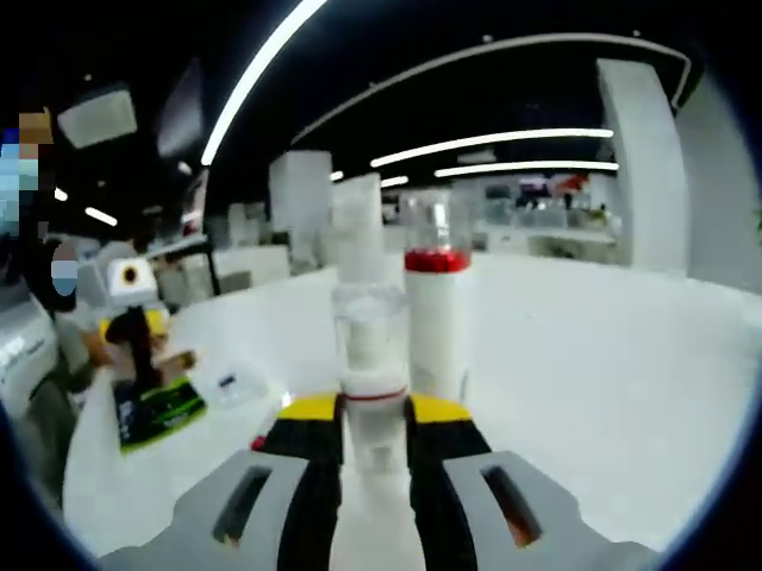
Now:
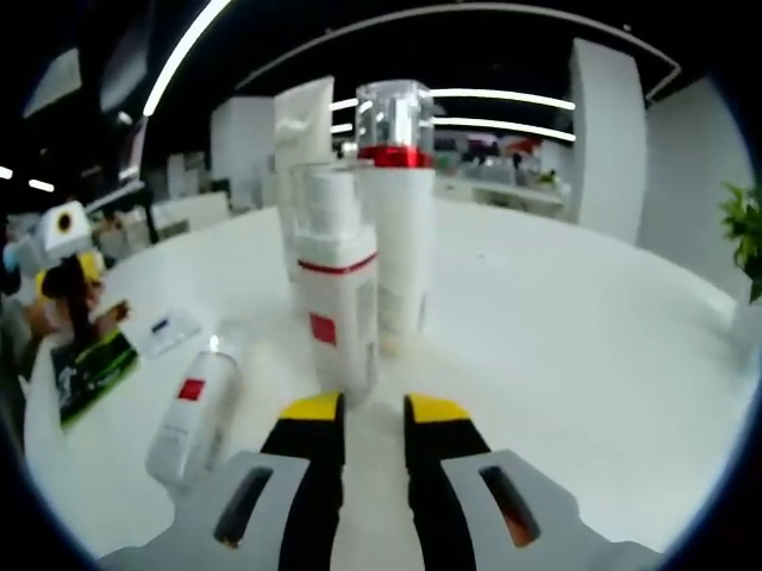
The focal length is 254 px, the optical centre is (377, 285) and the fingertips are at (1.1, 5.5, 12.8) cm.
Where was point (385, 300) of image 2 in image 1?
[427, 379]
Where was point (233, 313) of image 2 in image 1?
[296, 376]
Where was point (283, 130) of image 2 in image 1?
[337, 224]
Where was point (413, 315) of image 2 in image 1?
[454, 391]
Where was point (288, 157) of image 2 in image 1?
[346, 248]
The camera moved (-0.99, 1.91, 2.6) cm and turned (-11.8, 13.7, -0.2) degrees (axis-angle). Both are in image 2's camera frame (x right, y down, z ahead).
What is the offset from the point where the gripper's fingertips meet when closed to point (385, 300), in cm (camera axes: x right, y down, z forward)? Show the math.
In image 1: (427, 379)
Lens distortion: too large to triangulate
Depth ≈ 14.6 cm
Right of the camera = (x − centre x) × depth / focal length = (385 − 377) × 14.6 / 254 = 0.5 cm
Down from the camera = (y − centre y) × depth / focal length = (300 − 285) × 14.6 / 254 = 0.9 cm
From the fingertips = (right, down, depth) − fingertips = (0.5, 0.9, 14.6) − (1.1, 5.5, 12.8) = (-0.6, -4.6, 1.8) cm
Between the fingers? no
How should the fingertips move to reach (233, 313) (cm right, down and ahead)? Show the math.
In image 1: (296, 376)
Lens distortion: too large to triangulate
Depth ≈ 21.1 cm
Right of the camera ≈ -13.5 cm
Down from the camera ≈ 2.6 cm
From the fingertips = (right, down, depth) − fingertips = (-13.5, 2.6, 21.1) − (1.1, 5.5, 12.8) = (-14.6, -2.9, 8.3) cm
Between the fingers? no
